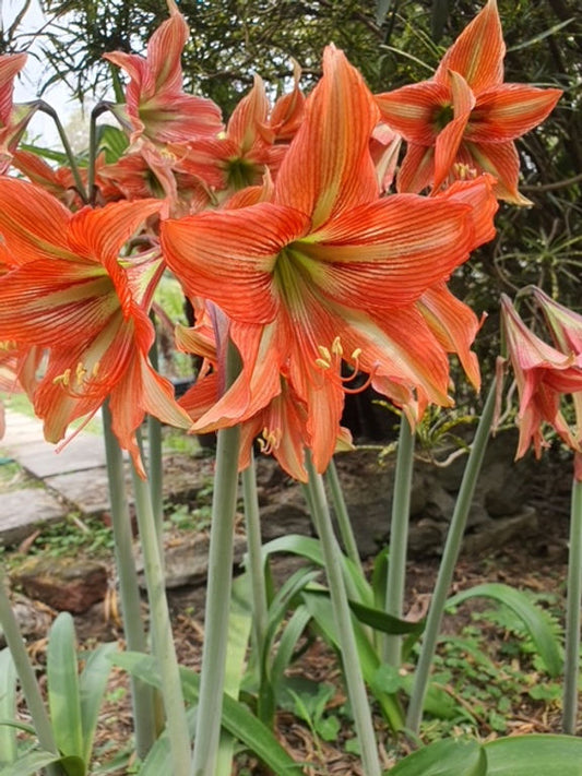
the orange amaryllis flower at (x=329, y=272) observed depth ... 514 millimeters
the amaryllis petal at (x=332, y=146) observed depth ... 467 millimeters
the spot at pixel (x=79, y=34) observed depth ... 699 millimeters
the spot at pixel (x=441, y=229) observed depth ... 480 millimeters
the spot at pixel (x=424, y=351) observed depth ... 511 millimeters
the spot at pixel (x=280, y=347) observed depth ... 504 millimeters
